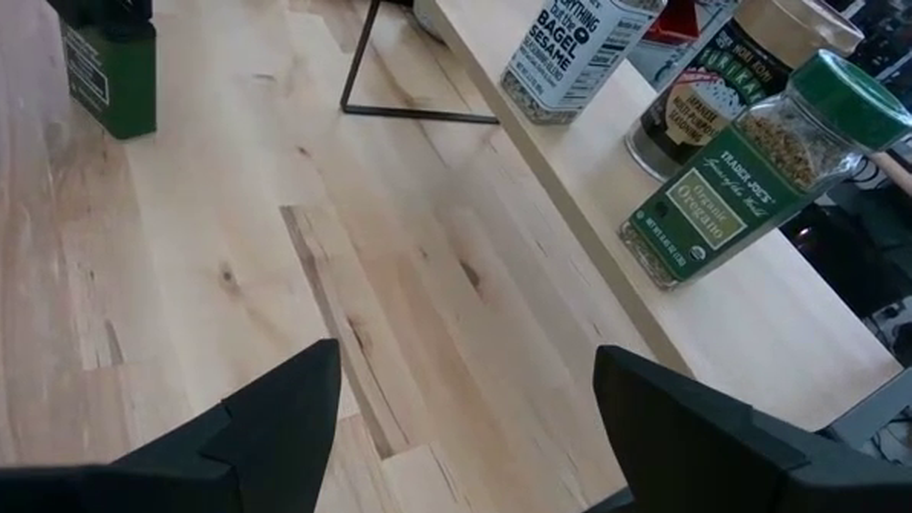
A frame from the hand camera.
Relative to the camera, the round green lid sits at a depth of 176 mm.
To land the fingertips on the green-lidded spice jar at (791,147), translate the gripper 133 mm right, 36 mm up and 102 mm forward.
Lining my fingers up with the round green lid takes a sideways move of 141 mm right.
